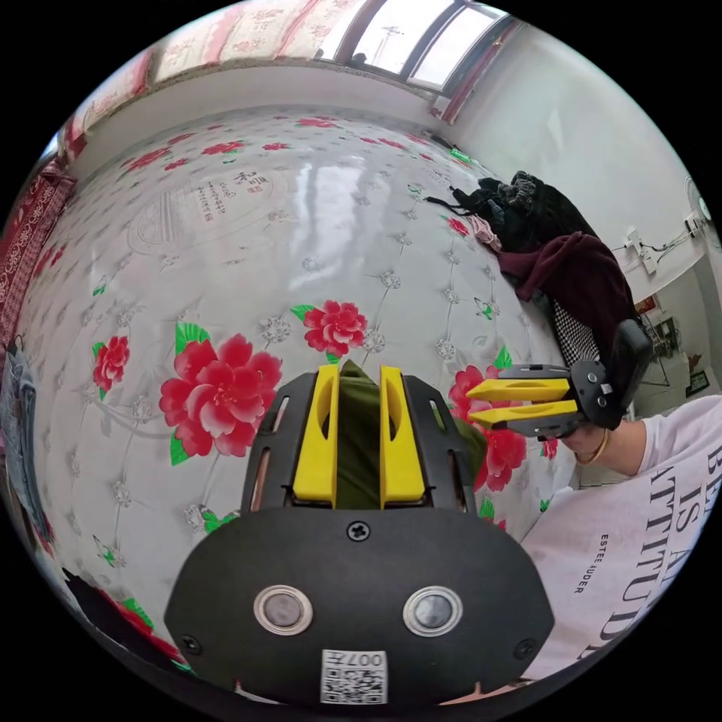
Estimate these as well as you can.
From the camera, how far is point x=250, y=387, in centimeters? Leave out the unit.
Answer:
21.9
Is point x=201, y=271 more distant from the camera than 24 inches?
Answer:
No.
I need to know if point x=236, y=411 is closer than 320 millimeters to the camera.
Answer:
Yes.
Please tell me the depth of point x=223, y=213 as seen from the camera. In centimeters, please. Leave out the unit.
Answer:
28.3
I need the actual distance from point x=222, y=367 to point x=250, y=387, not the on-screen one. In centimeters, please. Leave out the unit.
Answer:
4.3
